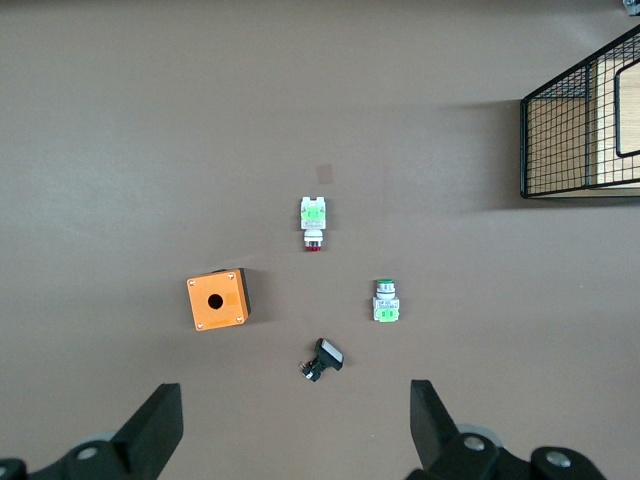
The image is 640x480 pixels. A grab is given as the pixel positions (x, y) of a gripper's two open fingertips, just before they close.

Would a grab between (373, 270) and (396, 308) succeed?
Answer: No

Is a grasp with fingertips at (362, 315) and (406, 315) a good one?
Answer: Yes

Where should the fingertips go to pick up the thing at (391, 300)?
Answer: [[366, 298], [402, 298]]

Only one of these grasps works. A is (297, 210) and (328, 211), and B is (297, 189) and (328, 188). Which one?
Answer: A

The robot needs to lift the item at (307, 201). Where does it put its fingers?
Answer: [[295, 223], [330, 224]]

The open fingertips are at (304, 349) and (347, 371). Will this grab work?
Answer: Yes

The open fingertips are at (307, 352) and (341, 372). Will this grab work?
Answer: Yes

